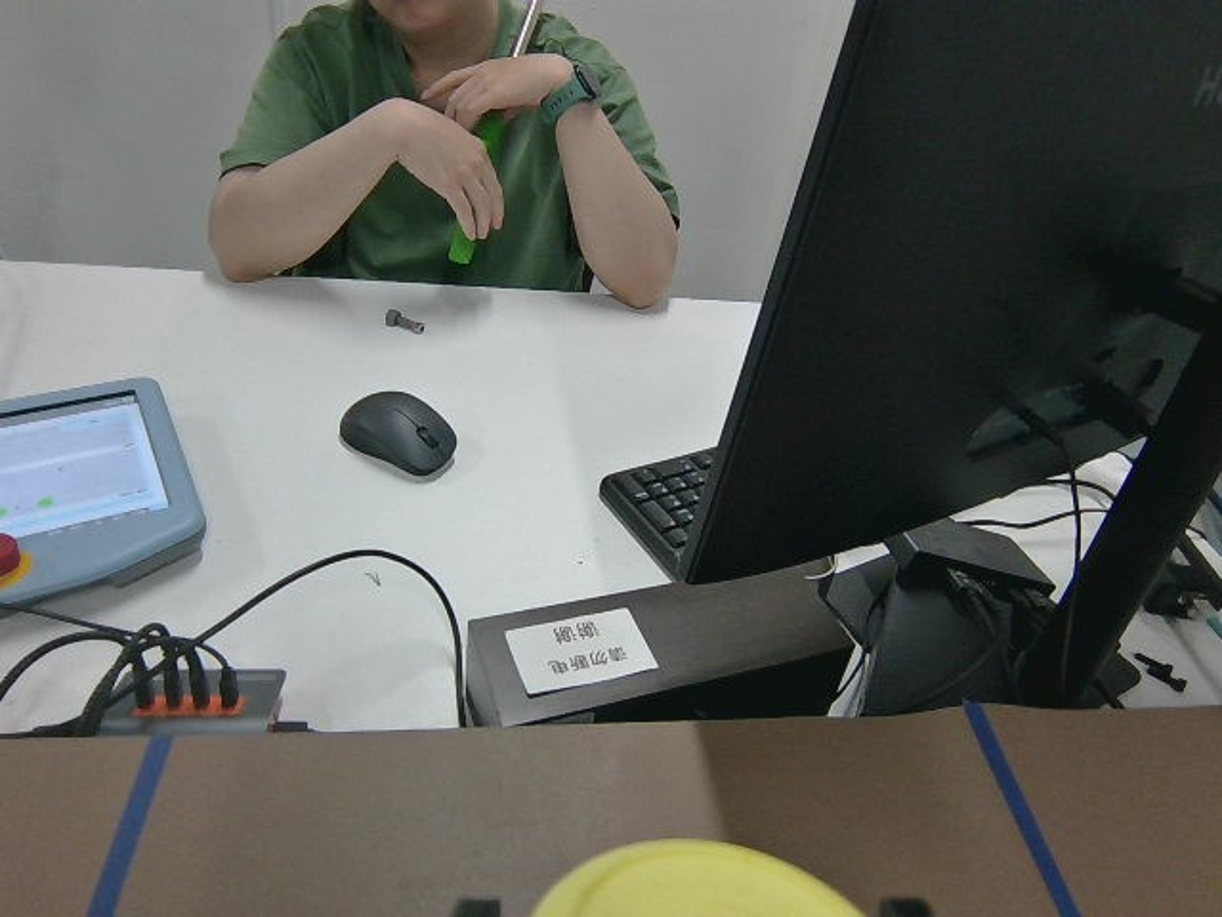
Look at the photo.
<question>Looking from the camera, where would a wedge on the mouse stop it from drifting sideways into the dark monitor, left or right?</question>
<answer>Right.</answer>
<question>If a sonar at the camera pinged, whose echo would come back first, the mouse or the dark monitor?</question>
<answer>The dark monitor.</answer>
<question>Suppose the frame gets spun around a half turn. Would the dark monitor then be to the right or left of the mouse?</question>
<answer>Left.</answer>
